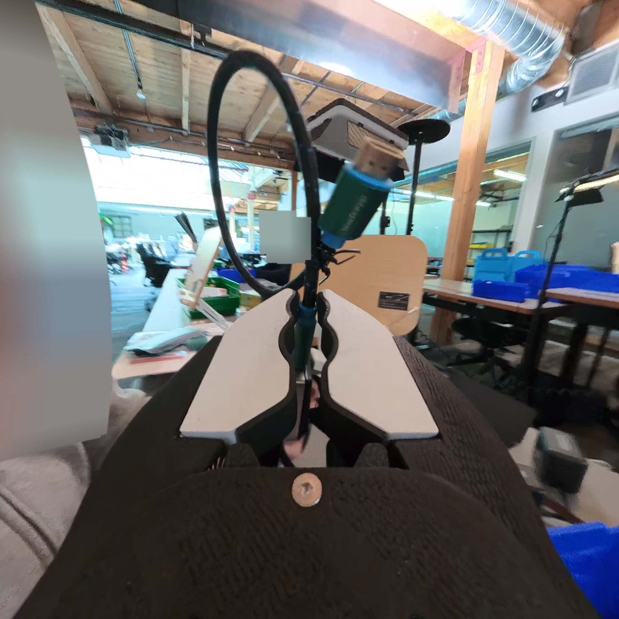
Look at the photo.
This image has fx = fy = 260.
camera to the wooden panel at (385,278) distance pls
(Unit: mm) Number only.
618
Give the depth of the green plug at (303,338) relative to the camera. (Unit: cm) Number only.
14.5
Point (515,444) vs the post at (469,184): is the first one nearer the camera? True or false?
True.
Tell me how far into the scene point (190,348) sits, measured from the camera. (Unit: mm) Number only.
711
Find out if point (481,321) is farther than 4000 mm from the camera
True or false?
False.
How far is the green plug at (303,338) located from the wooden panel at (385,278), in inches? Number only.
20.3
